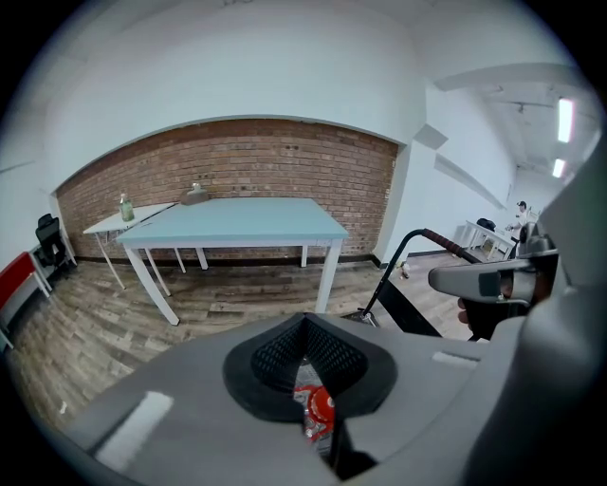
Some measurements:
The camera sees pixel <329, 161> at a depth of 46 inches.
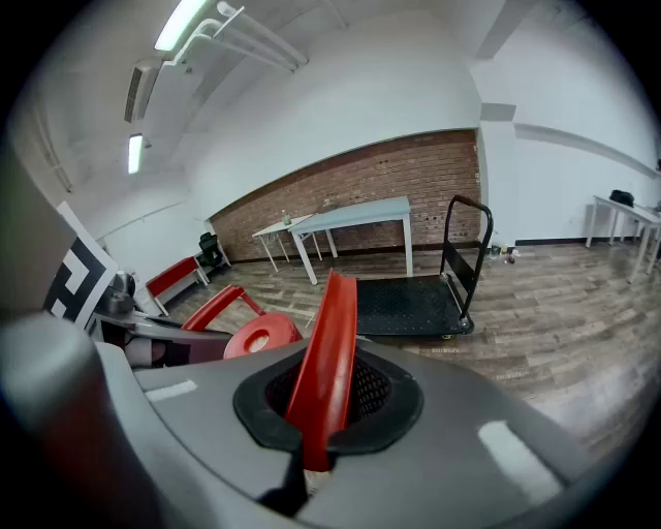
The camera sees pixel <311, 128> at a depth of 62 inches.
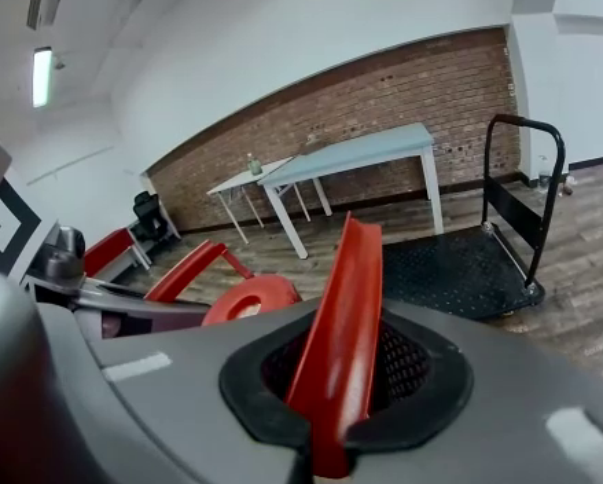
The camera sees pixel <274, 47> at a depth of 54 inches.
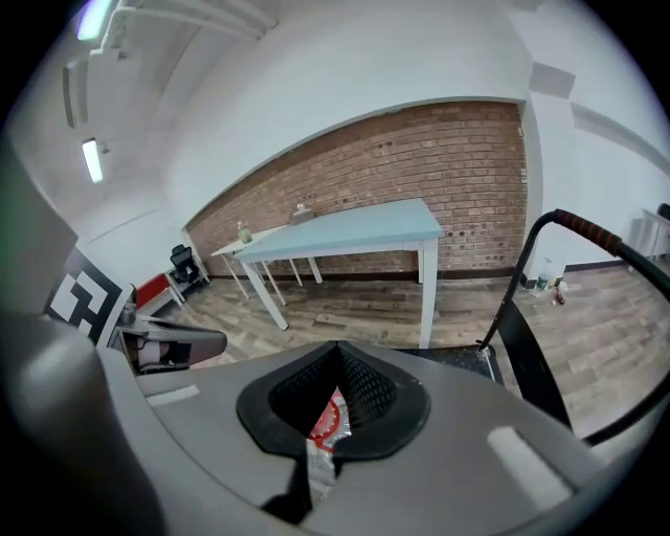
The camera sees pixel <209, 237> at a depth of 98 inches.
